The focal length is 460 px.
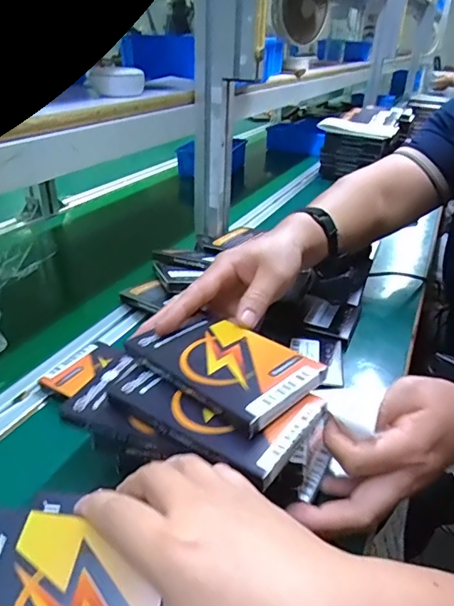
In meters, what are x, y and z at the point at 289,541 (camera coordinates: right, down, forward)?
(0.027, 0.102, 0.199)

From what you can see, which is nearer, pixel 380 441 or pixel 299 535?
pixel 299 535

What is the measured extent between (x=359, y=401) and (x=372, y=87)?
154.6cm

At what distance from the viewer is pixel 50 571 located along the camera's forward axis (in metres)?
0.223

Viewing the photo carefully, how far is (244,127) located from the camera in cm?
191.6

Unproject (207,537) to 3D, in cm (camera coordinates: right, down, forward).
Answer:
(-0.8, 9.8, 19.6)

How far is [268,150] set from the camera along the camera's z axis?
4.603 feet

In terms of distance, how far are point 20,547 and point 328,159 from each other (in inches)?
40.93

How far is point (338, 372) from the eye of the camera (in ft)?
1.519

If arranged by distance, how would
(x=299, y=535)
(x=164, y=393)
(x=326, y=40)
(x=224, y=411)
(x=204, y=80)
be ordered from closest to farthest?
(x=299, y=535)
(x=224, y=411)
(x=164, y=393)
(x=204, y=80)
(x=326, y=40)

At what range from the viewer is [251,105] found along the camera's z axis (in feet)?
6.249

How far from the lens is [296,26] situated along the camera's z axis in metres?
0.990

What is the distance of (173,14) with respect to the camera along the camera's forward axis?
35.05 inches

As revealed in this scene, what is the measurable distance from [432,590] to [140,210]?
0.882 m

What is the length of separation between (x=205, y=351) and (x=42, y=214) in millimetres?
640

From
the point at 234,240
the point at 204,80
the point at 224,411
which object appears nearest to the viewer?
the point at 224,411

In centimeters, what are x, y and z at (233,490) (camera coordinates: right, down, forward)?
(0.3, 9.4, 23.3)

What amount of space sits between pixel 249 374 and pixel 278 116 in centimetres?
168.0

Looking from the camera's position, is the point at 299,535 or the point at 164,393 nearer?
the point at 299,535

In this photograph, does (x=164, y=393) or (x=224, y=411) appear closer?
(x=224, y=411)

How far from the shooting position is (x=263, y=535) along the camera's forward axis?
0.655 ft

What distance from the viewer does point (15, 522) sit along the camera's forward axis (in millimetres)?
239

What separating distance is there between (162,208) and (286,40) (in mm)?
453
